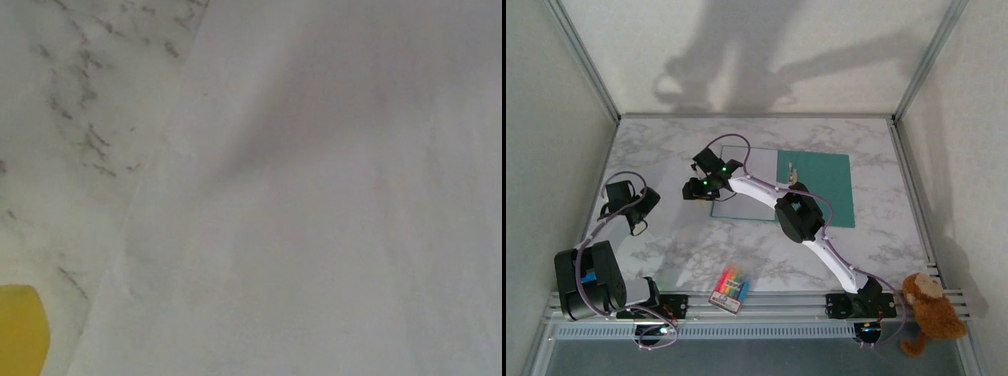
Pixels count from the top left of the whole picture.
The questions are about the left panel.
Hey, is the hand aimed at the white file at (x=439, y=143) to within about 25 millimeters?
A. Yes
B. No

B

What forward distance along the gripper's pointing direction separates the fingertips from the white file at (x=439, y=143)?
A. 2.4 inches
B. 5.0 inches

A

